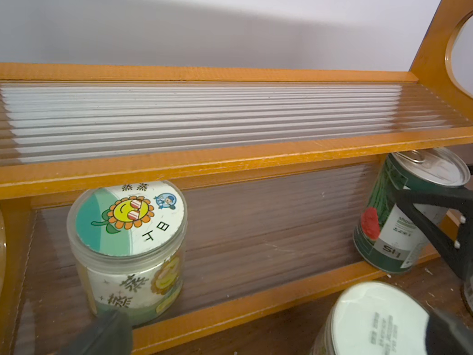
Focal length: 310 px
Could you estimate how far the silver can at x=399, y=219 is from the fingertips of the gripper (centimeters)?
23.7
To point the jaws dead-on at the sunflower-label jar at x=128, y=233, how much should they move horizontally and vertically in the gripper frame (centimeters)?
left 10.3 and down 6.5
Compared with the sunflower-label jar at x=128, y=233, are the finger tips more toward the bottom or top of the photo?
bottom
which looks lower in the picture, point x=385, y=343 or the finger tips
point x=385, y=343
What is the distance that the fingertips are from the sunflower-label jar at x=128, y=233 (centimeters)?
16.2
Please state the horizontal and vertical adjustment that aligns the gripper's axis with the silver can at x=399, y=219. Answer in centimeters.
right 12.3 and down 10.8
